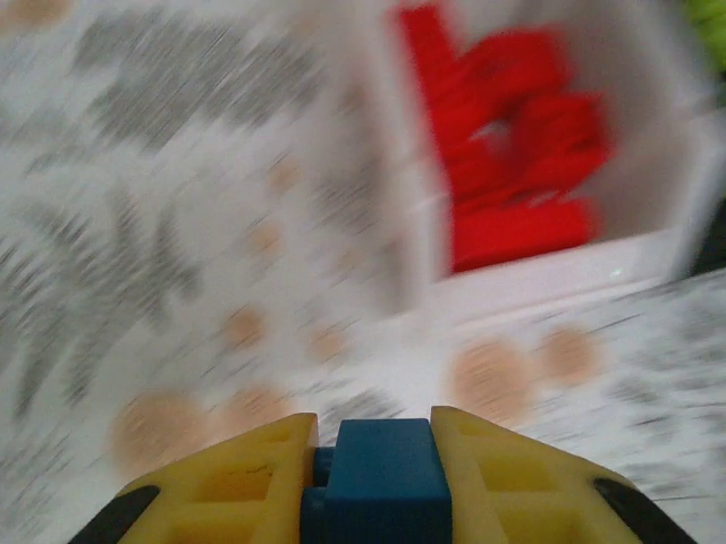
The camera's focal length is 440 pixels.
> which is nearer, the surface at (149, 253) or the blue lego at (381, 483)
That's the blue lego at (381, 483).
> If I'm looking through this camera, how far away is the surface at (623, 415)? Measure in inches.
About 8.1 in from the camera.
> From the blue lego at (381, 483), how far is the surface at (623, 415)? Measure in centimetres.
Roughly 18.6 cm in a straight line.
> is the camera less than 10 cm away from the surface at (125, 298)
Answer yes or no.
No.
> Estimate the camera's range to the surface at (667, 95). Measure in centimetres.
About 16.6 cm from the camera.
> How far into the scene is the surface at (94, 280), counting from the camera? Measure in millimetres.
Looks like 201 mm.
